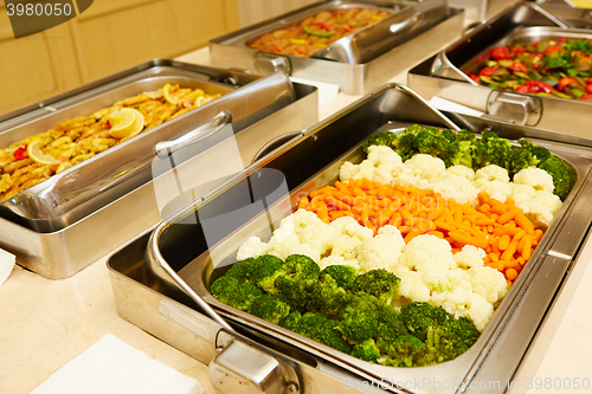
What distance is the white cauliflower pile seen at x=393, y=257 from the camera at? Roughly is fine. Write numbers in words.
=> thirty-three inches
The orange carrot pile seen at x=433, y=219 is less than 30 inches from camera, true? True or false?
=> false
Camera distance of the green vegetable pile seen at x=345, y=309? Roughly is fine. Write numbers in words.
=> thirty inches
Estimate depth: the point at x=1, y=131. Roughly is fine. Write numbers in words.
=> forty-four inches
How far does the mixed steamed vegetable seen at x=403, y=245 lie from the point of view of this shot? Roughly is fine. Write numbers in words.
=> thirty-four inches
